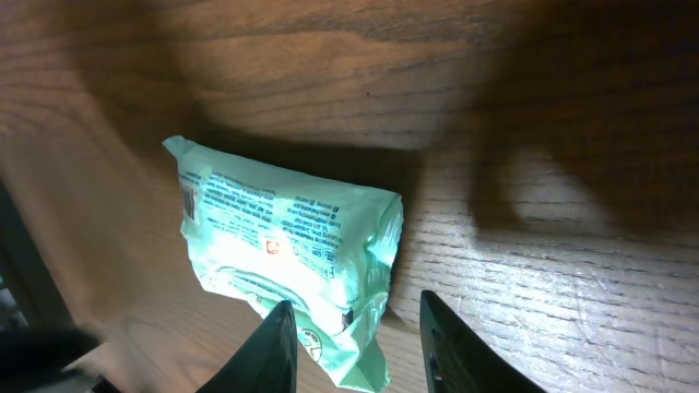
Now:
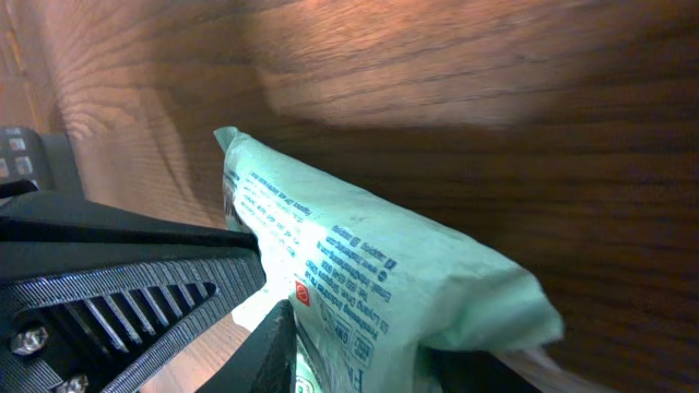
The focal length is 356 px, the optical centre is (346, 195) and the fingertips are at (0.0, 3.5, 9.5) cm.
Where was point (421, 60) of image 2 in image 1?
[313, 91]
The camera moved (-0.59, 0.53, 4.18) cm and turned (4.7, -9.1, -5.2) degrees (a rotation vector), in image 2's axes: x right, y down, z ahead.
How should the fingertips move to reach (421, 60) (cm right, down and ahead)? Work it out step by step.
Same point in image 1: (313, 91)
Lens distortion: small
Without the rotation = (313, 91) rotated by (-4.7, 9.1, 5.2) degrees = (378, 122)
Shift in y = 122 - 60 = 62 px
Pixels from centre = 122 - 195 = -73 px
Depth = (focal length * move down - pixels from centre * move ahead) / shift = (356 * 0.53 - (-73) * 4.18) / 62 = (188.68 - (-305.14)) / 62 = 493.82 / 62 = 8.0 cm
Right of the camera = (x - centre x) * depth / focal length = (421 - 346) * 8.0 / 356 = 1.7 cm
Down from the camera = (y - centre y) * depth / focal length = (60 - 195) * 8.0 / 356 = -3.0 cm
Offset = (right, down, depth) - fingertips = (1.7, -3.0, 8.0) - (0.0, 3.5, 9.5) = (1.7, -6.5, -1.5) cm
Between the fingers? no
